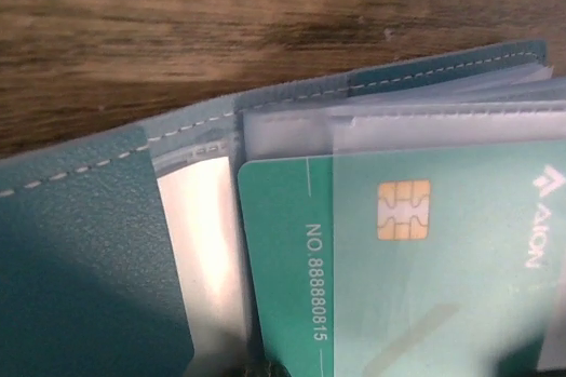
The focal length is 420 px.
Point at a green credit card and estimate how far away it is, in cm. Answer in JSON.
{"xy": [406, 267], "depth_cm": 7.6}
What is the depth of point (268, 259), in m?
0.08
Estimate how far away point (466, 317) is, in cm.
8.0
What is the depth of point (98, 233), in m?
0.06
